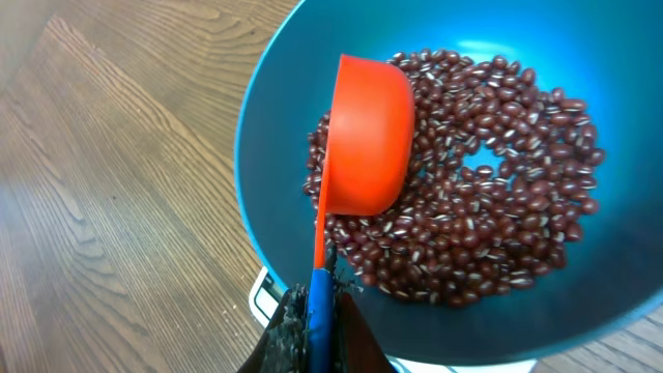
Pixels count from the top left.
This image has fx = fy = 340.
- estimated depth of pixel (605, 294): 94 mm
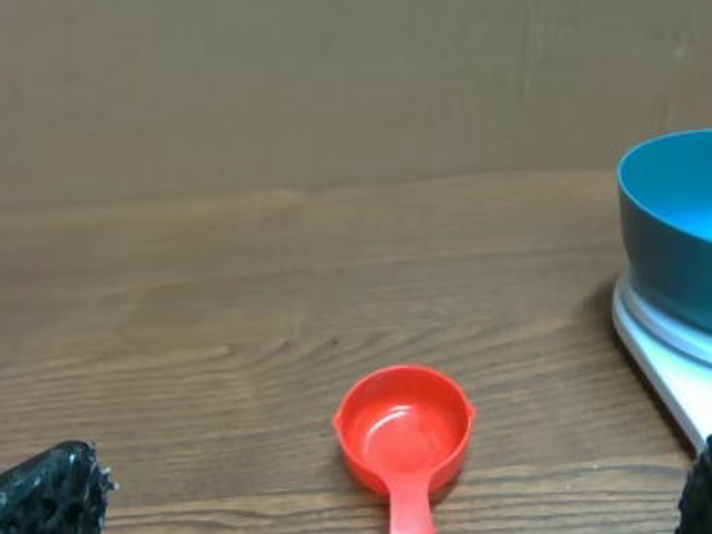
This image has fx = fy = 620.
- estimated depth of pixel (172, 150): 600 mm
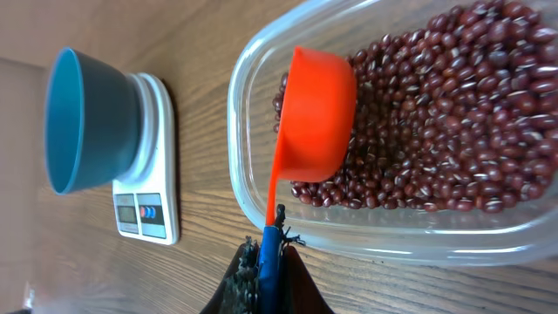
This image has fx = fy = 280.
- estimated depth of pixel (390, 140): 161 mm
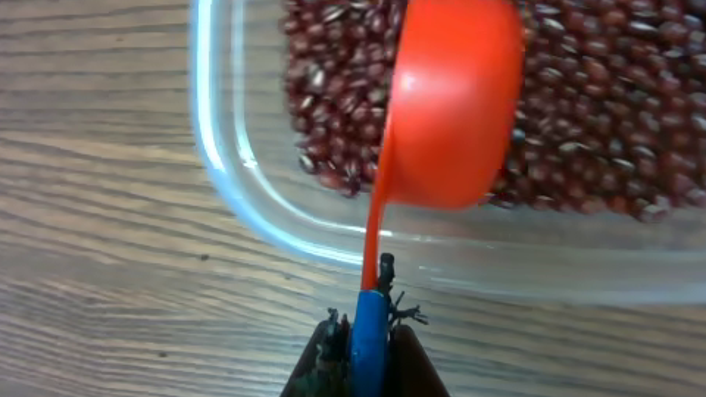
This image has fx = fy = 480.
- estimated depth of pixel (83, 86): 215 mm
